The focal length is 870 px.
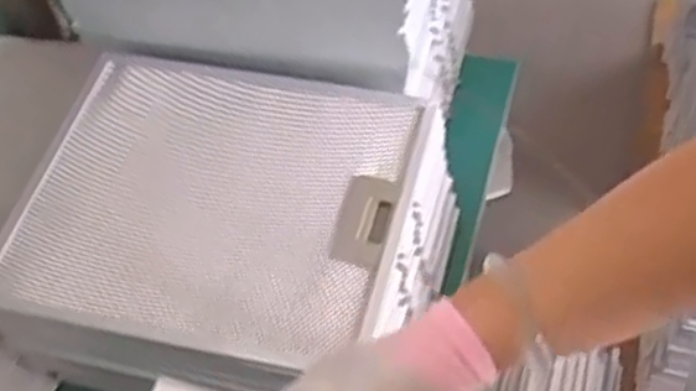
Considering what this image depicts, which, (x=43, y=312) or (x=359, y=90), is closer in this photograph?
(x=43, y=312)

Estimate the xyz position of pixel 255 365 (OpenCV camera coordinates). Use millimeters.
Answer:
(-71, 130, 667)

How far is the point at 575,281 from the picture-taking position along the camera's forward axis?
480mm

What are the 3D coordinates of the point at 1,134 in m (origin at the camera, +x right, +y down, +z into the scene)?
(-0.401, -0.071, 1.016)

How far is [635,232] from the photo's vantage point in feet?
1.56

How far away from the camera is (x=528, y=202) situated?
185.4 centimetres

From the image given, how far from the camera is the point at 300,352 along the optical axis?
655 mm

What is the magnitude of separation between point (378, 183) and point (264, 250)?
0.367 feet

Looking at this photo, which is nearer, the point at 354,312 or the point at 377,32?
the point at 354,312

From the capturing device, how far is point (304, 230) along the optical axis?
2.402 ft

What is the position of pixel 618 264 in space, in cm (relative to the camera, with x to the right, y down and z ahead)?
(15.0, 3.8, 47.7)

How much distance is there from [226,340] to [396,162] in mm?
213

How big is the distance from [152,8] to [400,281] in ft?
1.10

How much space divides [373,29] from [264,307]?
0.26m

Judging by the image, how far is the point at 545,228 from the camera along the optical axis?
1874mm

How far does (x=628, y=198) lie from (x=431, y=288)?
388mm

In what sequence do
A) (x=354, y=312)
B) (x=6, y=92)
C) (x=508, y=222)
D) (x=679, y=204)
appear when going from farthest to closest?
(x=508, y=222), (x=6, y=92), (x=354, y=312), (x=679, y=204)

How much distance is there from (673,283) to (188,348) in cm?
37.1

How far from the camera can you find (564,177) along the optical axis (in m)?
1.93

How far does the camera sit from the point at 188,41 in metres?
0.82

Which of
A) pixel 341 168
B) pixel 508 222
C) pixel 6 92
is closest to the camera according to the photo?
pixel 341 168

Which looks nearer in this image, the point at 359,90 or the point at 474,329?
the point at 474,329

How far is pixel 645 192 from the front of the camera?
473 millimetres
